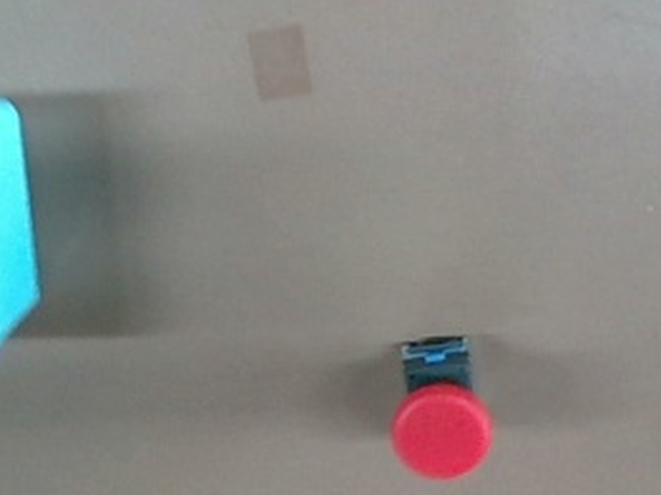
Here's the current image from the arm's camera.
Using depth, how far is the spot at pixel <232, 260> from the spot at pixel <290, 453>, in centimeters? 9.6 cm.
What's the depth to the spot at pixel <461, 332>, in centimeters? 44.0 cm.
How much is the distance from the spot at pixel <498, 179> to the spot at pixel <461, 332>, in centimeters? 7.2 cm.
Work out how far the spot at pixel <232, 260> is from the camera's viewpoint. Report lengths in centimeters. 44.3 cm.
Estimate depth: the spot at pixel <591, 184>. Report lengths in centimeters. 42.1 cm.
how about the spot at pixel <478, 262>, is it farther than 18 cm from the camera Yes.
